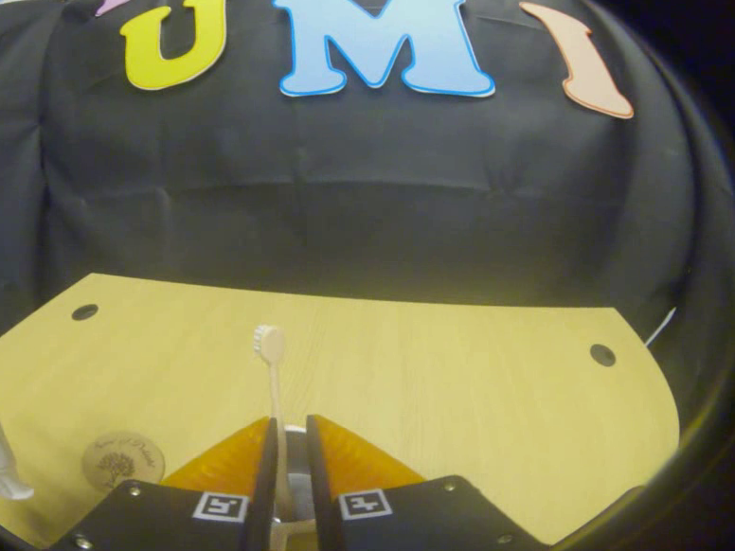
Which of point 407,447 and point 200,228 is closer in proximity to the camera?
point 407,447

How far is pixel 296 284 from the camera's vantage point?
575 mm

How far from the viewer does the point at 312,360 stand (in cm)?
34.6

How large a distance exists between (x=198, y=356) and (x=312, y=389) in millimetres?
154

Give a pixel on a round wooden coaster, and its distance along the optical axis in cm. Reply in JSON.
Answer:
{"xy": [123, 462], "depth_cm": 15.6}

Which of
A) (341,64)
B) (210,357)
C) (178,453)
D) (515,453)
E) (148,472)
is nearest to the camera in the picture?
(148,472)

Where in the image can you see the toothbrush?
(272,373)

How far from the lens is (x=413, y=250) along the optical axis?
52.2 cm

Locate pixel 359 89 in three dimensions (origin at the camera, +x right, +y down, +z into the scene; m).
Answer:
(0.008, -0.346, 0.418)

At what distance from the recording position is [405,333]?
1.340 ft

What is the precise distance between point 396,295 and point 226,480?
50.0 cm

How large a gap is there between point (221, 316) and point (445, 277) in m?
0.38

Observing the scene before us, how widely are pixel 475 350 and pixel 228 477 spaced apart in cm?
35.7

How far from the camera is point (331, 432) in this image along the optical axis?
12.6cm

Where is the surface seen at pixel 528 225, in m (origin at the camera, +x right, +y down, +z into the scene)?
(0.287, -0.095, 0.475)

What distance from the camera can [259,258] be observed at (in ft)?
1.84

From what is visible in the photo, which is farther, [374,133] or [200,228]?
[200,228]

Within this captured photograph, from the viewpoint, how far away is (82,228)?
1.799 ft

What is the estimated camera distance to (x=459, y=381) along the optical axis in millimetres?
323
